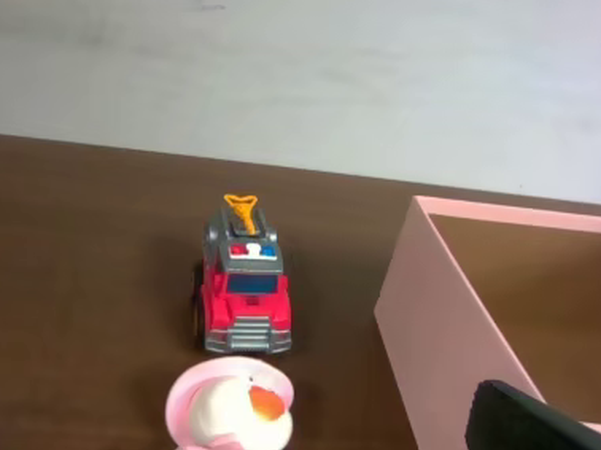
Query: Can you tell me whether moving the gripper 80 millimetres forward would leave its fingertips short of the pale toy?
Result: yes
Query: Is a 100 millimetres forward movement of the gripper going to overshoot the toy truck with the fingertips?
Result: no
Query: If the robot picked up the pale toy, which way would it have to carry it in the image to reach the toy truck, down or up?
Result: up
